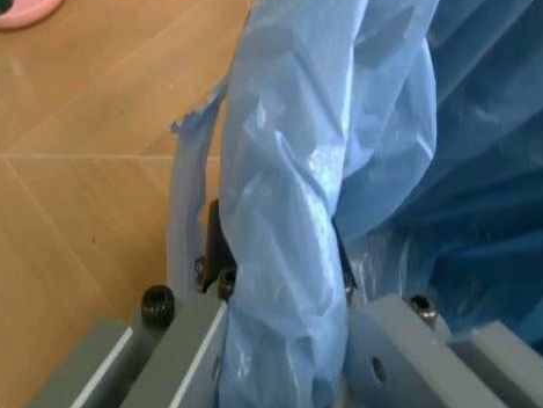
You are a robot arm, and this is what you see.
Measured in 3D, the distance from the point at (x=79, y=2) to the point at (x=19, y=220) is 36 centimetres.
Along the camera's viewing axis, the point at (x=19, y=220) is 46 centimetres out.
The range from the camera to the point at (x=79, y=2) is 66 centimetres.
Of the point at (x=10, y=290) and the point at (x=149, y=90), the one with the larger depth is the point at (x=149, y=90).
